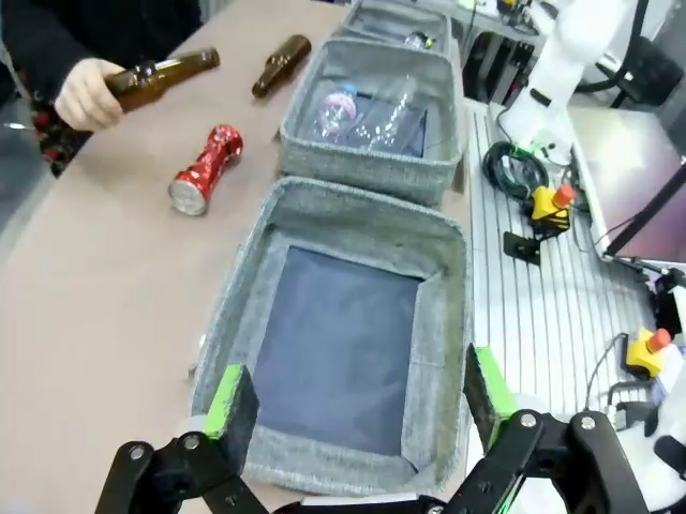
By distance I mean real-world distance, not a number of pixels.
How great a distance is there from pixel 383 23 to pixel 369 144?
49.3 centimetres

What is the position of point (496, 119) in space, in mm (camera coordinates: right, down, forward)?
(404, -376, 918)

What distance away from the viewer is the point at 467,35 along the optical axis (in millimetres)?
1568

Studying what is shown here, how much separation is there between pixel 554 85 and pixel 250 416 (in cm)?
89.8

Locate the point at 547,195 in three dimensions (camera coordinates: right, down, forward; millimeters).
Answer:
(427, -141, 728)

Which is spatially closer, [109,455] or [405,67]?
[109,455]

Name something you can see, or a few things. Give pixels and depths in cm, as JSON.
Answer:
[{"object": "brown bottle", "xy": [166, 74], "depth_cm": 36.8}, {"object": "red can", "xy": [207, 169], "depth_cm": 44.1}, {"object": "table", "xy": [97, 320], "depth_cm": 36.2}]

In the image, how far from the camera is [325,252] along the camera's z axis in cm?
45.4

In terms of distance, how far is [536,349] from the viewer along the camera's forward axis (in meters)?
0.596

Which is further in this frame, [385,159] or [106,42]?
[106,42]

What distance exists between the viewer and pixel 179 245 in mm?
430

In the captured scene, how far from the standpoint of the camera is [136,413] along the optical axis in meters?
0.324

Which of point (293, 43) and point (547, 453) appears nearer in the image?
point (547, 453)

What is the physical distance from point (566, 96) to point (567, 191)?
0.242m

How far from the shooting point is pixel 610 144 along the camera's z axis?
0.866 m

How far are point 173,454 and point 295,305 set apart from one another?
0.323 m

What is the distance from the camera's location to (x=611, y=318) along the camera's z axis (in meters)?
0.658

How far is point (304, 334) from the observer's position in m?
0.398
